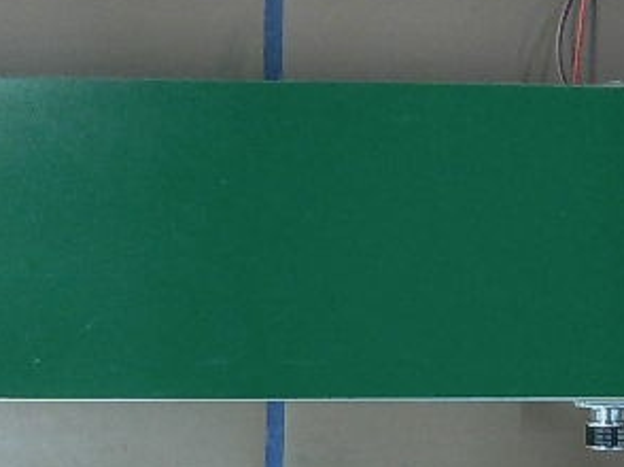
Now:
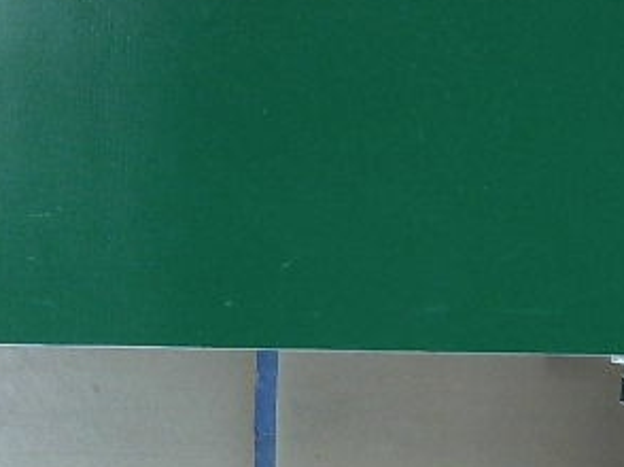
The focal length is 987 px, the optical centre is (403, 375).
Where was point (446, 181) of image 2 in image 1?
[428, 254]
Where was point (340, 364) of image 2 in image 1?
[340, 420]
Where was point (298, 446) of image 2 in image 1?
out of view
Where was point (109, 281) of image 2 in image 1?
[142, 343]
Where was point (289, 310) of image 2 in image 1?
[297, 366]
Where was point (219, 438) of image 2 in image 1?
out of view
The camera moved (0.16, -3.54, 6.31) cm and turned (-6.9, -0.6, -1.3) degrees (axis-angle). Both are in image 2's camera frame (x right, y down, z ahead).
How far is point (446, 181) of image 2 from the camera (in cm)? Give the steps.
In image 1: (428, 254)
Lens distortion: small
Corrected for the turn = (428, 254) rotated by (6.9, 0.6, 1.3) degrees = (443, 132)
Parallax in y = 132 − 181 = -49 px
Pixels from centre = 132 − 375 = -243 px
Depth = (focal length × move down − pixels from centre × move ahead) ÷ parallax = (987 × (-3.54) − (-243) × 6.31) ÷ (-49) = (-3493.98 − (-1533.33)) ÷ (-49) = -1960.65 ÷ (-49) = 40.0 cm
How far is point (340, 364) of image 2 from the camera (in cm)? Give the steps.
In image 1: (340, 420)
Lens distortion: small
Corrected for the turn = (340, 420) rotated by (6.9, 0.6, 1.3) degrees = (351, 300)
Parallax in y = 300 − 364 = -64 px
Pixels from centre = 300 − 375 = -75 px
Depth = (focal length × move down − pixels from centre × move ahead) ÷ parallax = (987 × (-3.54) − (-75) × 6.31) ÷ (-64) = (-3493.98 − (-473.25)) ÷ (-64) = -3020.73 ÷ (-64) = 47.2 cm
